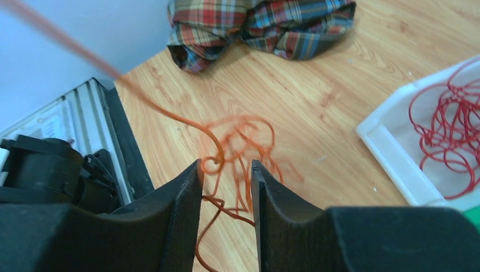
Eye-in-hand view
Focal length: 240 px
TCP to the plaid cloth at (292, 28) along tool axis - 307 mm
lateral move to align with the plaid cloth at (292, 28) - Right 94 mm
